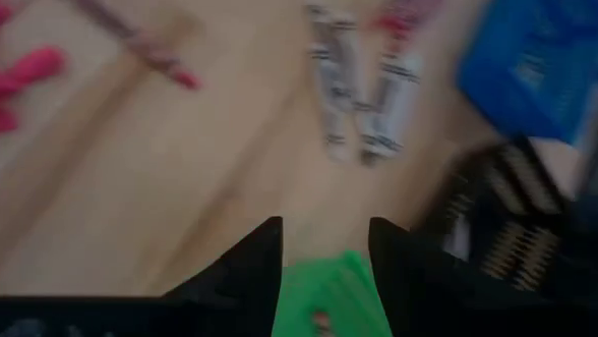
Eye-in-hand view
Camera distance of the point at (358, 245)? 24.8 centimetres
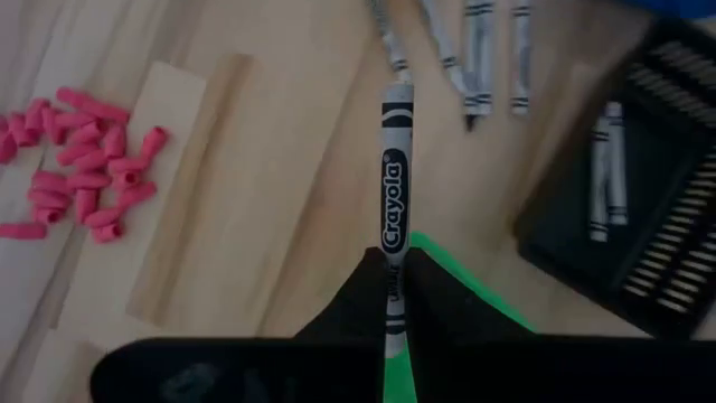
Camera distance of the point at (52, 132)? 24.2 centimetres
